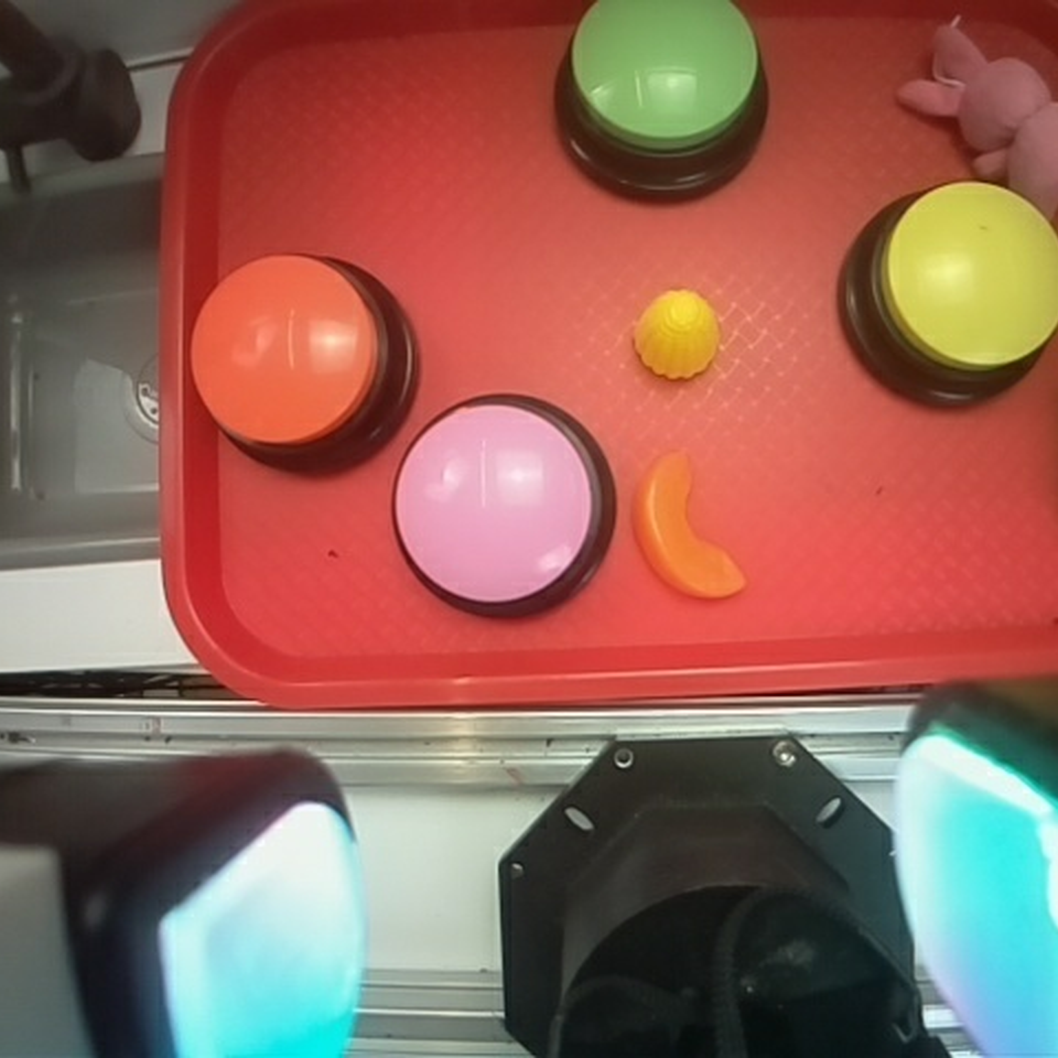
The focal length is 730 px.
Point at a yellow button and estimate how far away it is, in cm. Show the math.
Pixel: (975, 263)
Edges: (976, 184), (976, 369)
Apparent size = 369 − 184 = 185 px
True size ≈ 7.1 cm
Distance from the camera = focal length × true size ÷ apparent size = 730 × 7.1 ÷ 185 = 28.0 cm
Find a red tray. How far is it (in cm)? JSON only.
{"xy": [373, 133], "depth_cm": 29.8}
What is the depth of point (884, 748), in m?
0.286
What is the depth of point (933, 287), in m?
0.263
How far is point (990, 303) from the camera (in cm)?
26.3
